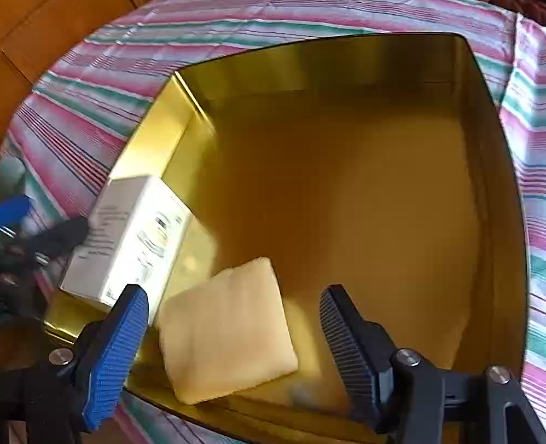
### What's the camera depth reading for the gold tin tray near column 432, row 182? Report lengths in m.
0.22 m.

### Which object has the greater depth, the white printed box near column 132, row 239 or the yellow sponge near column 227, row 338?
The white printed box.

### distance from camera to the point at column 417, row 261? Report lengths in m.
0.19 m.

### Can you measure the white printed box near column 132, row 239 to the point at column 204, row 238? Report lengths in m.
0.06 m.

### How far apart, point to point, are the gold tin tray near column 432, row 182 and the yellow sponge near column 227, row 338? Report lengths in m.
0.17 m.

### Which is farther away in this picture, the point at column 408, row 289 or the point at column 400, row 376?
The point at column 408, row 289.

